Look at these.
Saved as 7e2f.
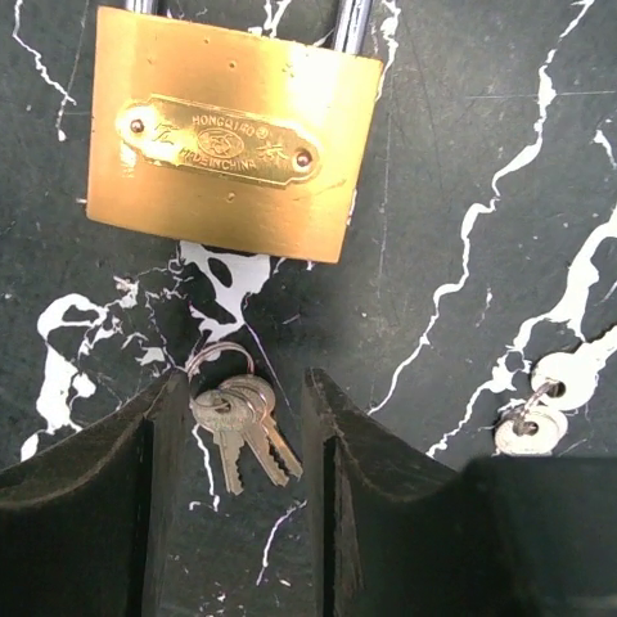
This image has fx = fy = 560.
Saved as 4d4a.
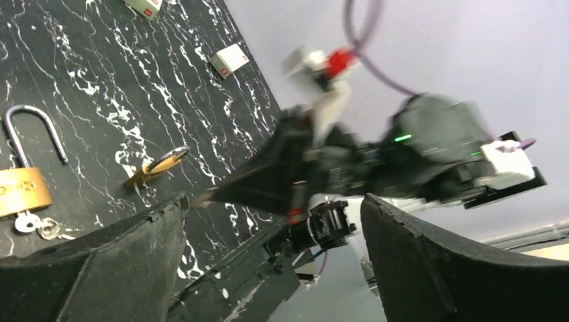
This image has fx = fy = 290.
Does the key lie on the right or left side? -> left
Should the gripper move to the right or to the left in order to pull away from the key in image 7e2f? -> left
